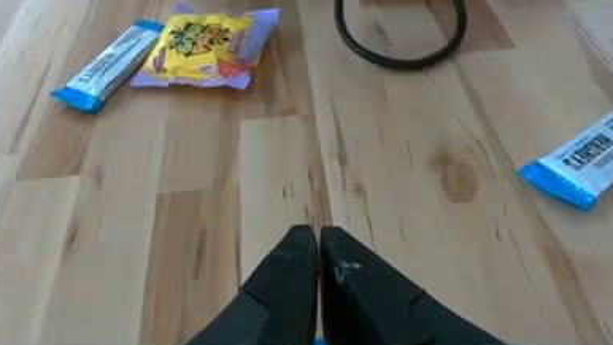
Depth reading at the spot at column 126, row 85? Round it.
~32 centimetres
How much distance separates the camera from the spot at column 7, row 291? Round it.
~23 centimetres
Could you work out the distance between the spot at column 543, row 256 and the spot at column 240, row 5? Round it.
~27 centimetres
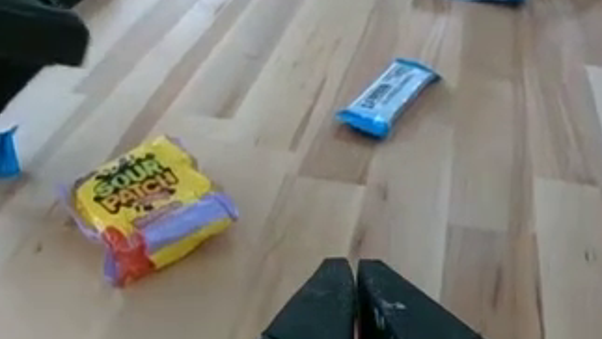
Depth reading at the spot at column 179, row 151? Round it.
~32 centimetres
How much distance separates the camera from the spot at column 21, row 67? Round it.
~29 centimetres
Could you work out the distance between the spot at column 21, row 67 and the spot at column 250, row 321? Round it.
~16 centimetres
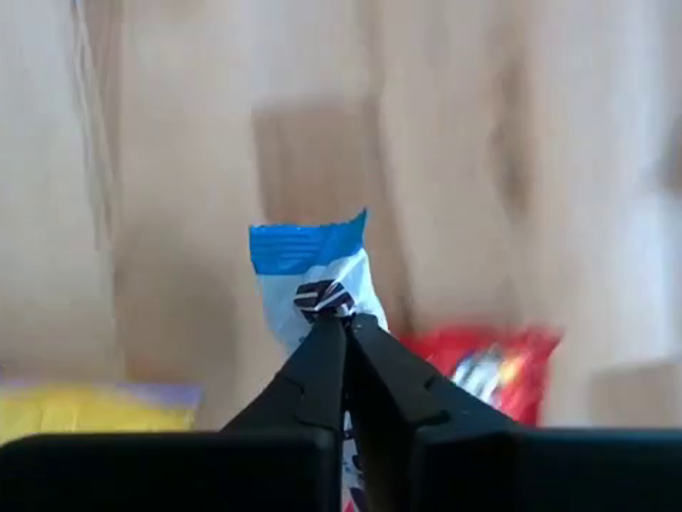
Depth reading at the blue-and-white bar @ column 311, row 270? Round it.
~11 centimetres
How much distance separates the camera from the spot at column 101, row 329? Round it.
~14 centimetres
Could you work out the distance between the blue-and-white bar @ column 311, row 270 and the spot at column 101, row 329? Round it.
~8 centimetres
